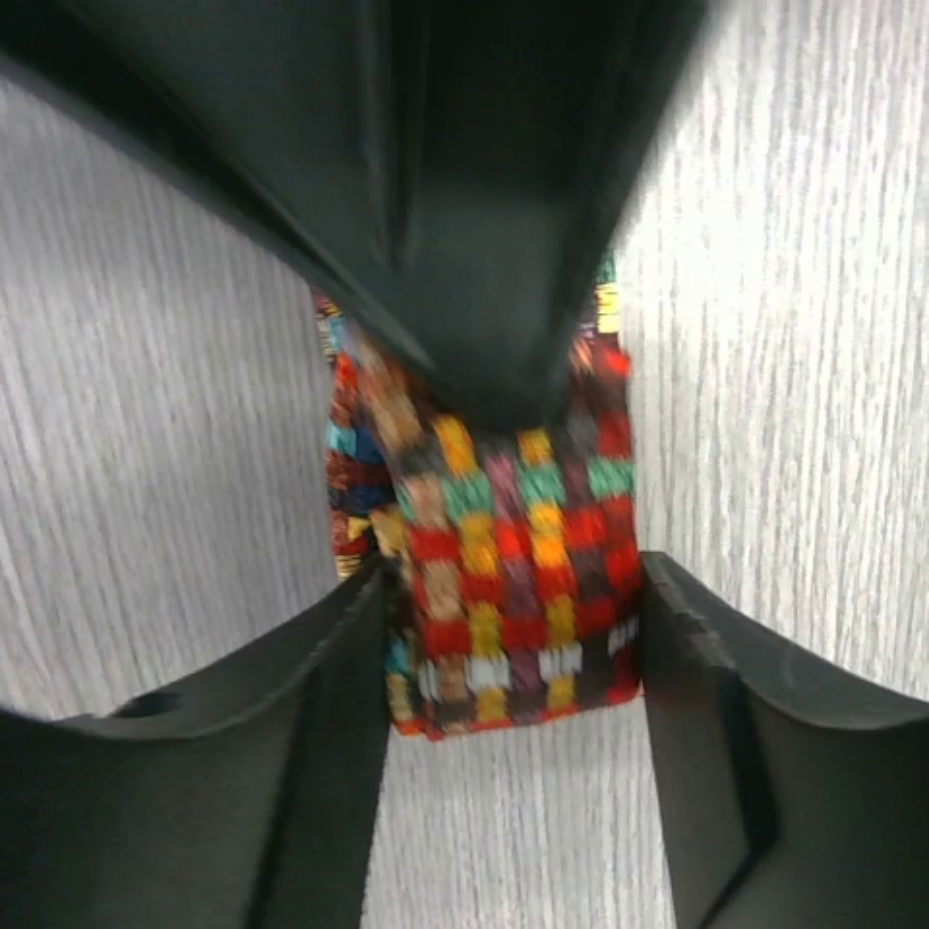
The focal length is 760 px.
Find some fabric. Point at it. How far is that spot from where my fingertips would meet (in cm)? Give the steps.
Where the fingertips would meet: pixel (526, 562), depth ~ 14.9 cm
Fabric: pixel (506, 533), depth ~ 12.0 cm
Forward = object depth - fingertip depth = 12.0 - 14.9 = -2.9 cm
Right of the fingertips ~ -0.3 cm
Down from the fingertips ~ -0.8 cm
Distance = sqrt(forward**2 + right**2 + down**2) = sqrt((-2.9)**2 + (-0.3)**2 + (-0.8)**2) = 3.0 cm
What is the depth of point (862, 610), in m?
0.164
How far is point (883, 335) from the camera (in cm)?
14.7
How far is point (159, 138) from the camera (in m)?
0.072
